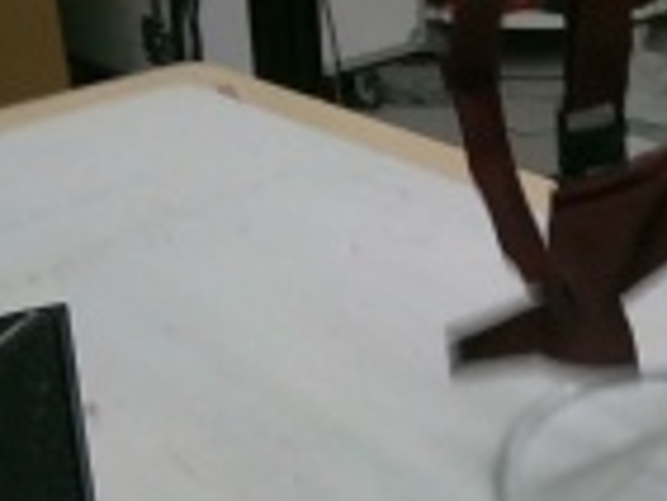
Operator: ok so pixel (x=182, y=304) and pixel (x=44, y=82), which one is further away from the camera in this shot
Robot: Pixel (x=44, y=82).
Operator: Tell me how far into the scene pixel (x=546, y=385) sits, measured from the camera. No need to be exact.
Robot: 38 cm.
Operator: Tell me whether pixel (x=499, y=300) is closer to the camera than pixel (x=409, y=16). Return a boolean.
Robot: True
